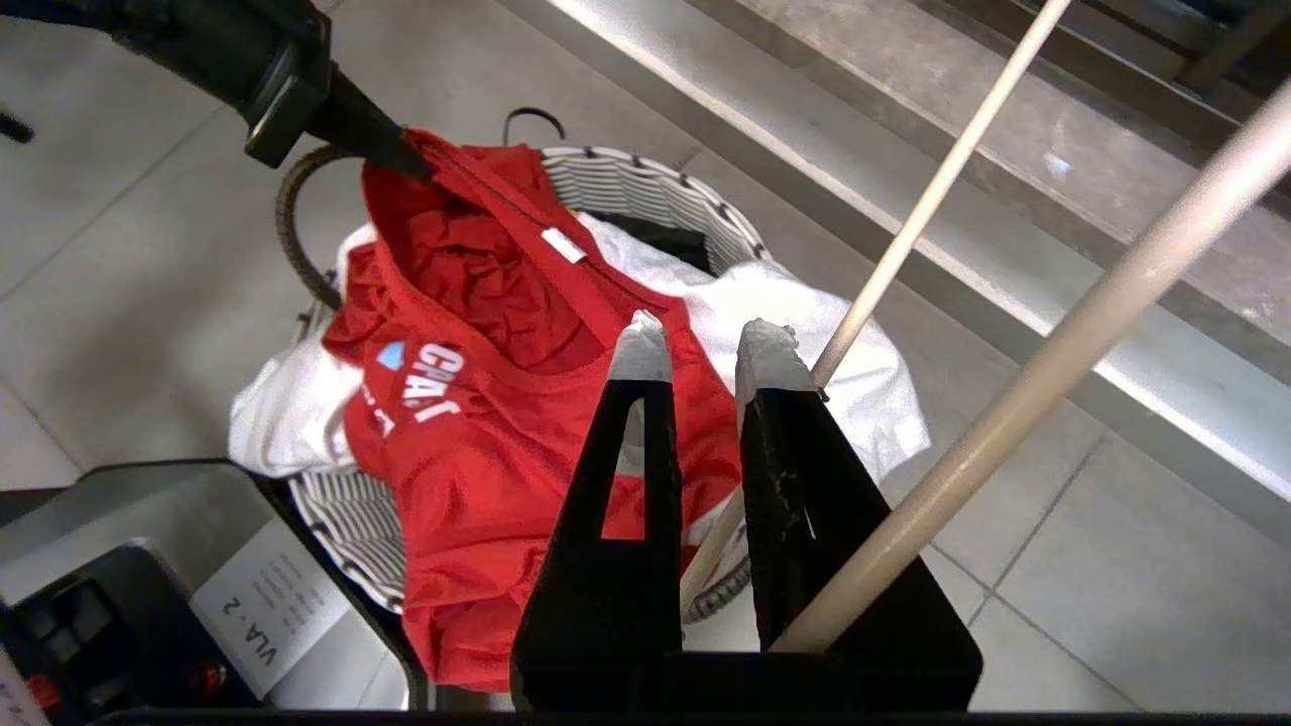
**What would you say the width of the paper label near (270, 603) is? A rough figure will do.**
To grasp the paper label near (270, 603), the gripper must open about 10 cm.

